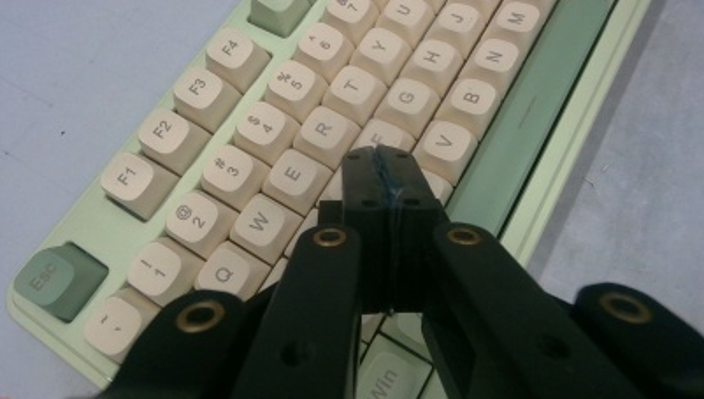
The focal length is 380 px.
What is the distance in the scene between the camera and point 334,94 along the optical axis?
5.19 inches

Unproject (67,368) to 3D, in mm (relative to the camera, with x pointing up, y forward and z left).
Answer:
(-64, 143, 107)

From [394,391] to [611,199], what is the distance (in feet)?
0.345

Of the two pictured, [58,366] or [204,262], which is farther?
[58,366]

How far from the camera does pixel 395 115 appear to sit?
12.8 cm

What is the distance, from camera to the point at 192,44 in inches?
7.64

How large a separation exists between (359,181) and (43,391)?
146mm

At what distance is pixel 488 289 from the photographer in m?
0.063

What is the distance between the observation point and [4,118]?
19.3 centimetres

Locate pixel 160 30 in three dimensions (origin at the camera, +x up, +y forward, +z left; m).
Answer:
(0.089, 0.201, 0.101)

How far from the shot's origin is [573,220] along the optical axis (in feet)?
0.449

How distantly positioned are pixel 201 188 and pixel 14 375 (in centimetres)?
10.4

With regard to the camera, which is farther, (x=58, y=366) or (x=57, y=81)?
(x=57, y=81)

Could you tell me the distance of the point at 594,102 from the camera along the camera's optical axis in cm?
13.1

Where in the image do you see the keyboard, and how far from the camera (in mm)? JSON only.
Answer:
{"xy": [90, 224], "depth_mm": 129}

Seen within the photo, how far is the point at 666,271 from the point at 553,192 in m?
0.049

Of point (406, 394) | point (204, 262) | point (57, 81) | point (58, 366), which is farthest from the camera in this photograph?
point (57, 81)

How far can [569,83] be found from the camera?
0.132 meters
